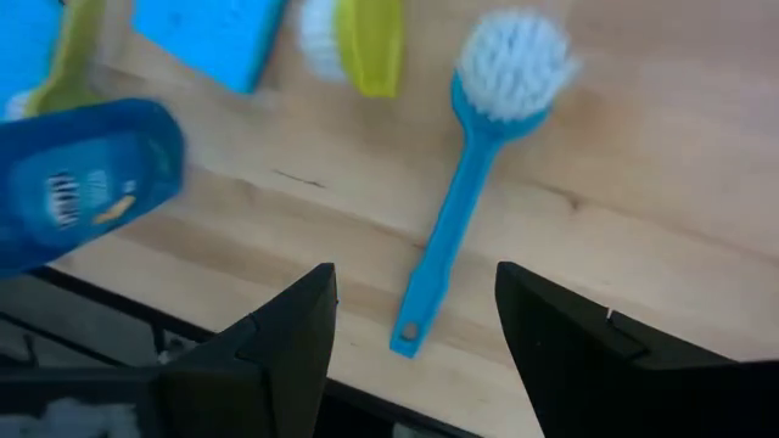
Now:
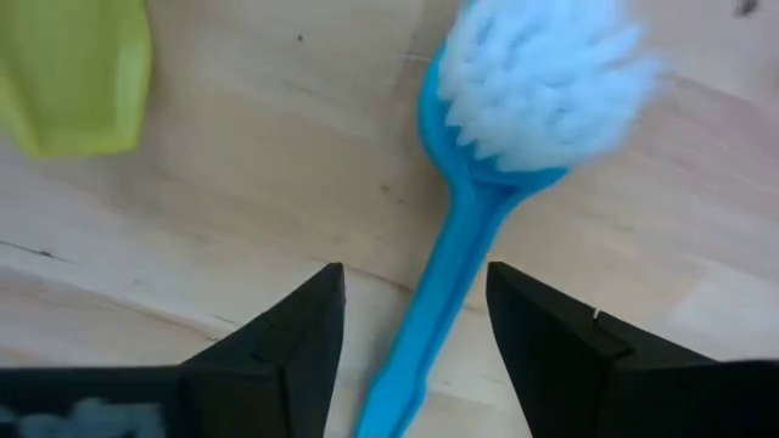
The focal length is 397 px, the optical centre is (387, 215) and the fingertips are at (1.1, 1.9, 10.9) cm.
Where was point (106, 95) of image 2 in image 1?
[385, 63]
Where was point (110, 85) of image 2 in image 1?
[387, 57]
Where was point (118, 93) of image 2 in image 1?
[389, 62]
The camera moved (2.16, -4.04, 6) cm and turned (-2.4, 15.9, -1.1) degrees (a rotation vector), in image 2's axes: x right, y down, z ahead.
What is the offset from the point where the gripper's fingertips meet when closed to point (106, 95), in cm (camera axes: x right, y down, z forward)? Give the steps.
Same point in image 1: (385, 63)
Lens distortion: small
Without the rotation = (385, 63) rotated by (2.4, -15.9, 1.1) degrees = (274, 36)
Parallax in x = 274 − 106 = 168 px
Pixels from centre = 274 − 387 = -113 px
Depth = (focal length × move right − pixels from centre × move ahead) ÷ parallax = (397 × 2.16 − (-113) × 6) ÷ 168 = (857.52 − (-678)) ÷ 168 = 1535.52 ÷ 168 = 9.1 cm
Right of the camera = (x − centre x) × depth ÷ focal length = (106 − 387) × 9.1 ÷ 397 = -6.4 cm
Down from the camera = (y − centre y) × depth ÷ focal length = (95 − 215) × 9.1 ÷ 397 = -2.8 cm
From the fingertips = (right, down, depth) − fingertips = (-6.4, -2.8, 9.1) − (1.1, 1.9, 10.9) = (-7.5, -4.7, -1.8) cm
Between the fingers? no
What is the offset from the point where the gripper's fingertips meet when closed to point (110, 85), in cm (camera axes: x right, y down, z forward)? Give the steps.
Same point in image 1: (387, 57)
Lens distortion: small
Without the rotation = (387, 57) rotated by (2.4, -15.9, 1.1) degrees = (276, 30)
Parallax in x = 276 − 110 = 166 px
Pixels from centre = 276 − 387 = -111 px
Depth = (focal length × move right − pixels from centre × move ahead) ÷ parallax = (397 × 2.16 − (-111) × 6) ÷ 166 = (857.52 − (-666)) ÷ 166 = 1523.52 ÷ 166 = 9.2 cm
Right of the camera = (x − centre x) × depth ÷ focal length = (110 − 387) × 9.2 ÷ 397 = -6.4 cm
Down from the camera = (y − centre y) × depth ÷ focal length = (85 − 215) × 9.2 ÷ 397 = -3.0 cm
From the fingertips = (right, down, depth) − fingertips = (-6.4, -3.0, 9.2) − (1.1, 1.9, 10.9) = (-7.5, -4.9, -1.7) cm
Between the fingers? no
